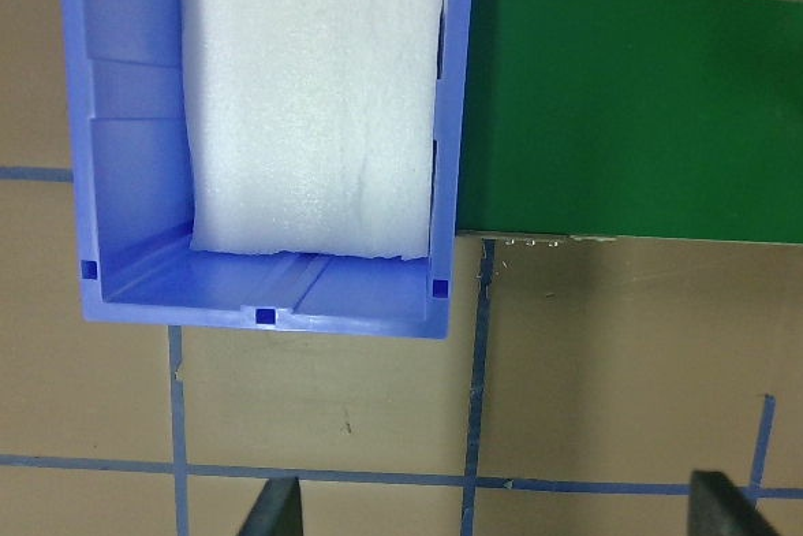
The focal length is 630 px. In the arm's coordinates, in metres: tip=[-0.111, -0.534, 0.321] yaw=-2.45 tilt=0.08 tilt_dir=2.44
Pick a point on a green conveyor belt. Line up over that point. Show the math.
Green conveyor belt: at (630, 112)
Spot straight below the gripper: (453, 254)
Offset right in the picture ≈ 0.109 m
Offset up in the picture ≈ 0.100 m
Picture right, in the arm's axes = (cos(yaw), sin(yaw)) = (cos(-2.45), sin(-2.45)) = (-0.770, -0.638)
Picture up, in the arm's axes = (-sin(yaw), cos(yaw)) = (0.638, -0.770)
Move = offset right · picture right + offset up · picture up = 0.109 · (-0.770, -0.638) + 0.100 · (0.638, -0.770) = (-0.020, -0.147) m
New position = tip + move = (-0.111, -0.534) + (-0.020, -0.147) = (-0.131, -0.681) m
Length of the move = √((-0.020)² + (-0.147)²) = 0.148 m
Lined up to begin with (within 0.02 m)? 0.148 ≥ 0.02, so no
